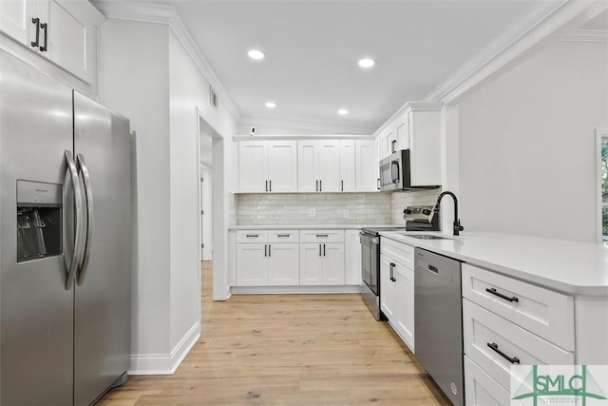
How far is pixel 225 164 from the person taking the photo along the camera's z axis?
13.9ft

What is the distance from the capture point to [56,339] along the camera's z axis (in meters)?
1.52

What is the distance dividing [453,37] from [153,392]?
340cm

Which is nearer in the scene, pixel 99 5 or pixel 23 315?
pixel 23 315

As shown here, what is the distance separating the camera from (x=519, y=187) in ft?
10.4

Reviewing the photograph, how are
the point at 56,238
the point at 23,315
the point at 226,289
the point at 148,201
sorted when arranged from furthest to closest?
the point at 226,289 → the point at 148,201 → the point at 56,238 → the point at 23,315

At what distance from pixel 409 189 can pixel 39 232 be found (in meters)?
3.48

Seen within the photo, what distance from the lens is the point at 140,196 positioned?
7.56 ft

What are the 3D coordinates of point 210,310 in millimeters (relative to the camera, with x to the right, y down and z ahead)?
(-1117, 1282, 3805)

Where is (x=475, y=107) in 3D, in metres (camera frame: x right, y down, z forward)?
(1.73, -0.96, 3.21)

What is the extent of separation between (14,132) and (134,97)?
1.08 metres

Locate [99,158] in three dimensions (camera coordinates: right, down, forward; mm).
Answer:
(-1210, -264, 1884)

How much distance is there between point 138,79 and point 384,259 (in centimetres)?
266

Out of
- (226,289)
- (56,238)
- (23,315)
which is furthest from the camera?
(226,289)

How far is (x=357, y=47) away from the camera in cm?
278

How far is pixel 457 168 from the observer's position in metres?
3.21

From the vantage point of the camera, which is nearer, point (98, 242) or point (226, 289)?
point (98, 242)

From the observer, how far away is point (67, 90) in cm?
163

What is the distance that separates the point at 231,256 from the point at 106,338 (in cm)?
250

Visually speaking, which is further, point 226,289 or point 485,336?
point 226,289

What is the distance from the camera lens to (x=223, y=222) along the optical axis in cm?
420

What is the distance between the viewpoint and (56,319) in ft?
5.00

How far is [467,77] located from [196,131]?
258 centimetres
